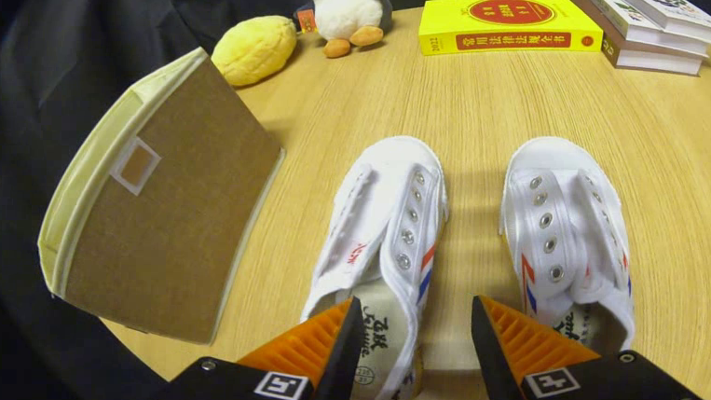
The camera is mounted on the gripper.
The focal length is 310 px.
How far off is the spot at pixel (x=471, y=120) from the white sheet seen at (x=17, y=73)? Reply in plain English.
I can't spot any white sheet.
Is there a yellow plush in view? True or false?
True.
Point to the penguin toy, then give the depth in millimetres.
(x=342, y=2), 377 mm
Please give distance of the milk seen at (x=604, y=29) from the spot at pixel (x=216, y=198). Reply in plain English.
I can't find the milk in this picture.
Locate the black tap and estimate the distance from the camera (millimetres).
I can't see the black tap here.
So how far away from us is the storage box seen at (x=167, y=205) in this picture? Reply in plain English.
About 224 mm.
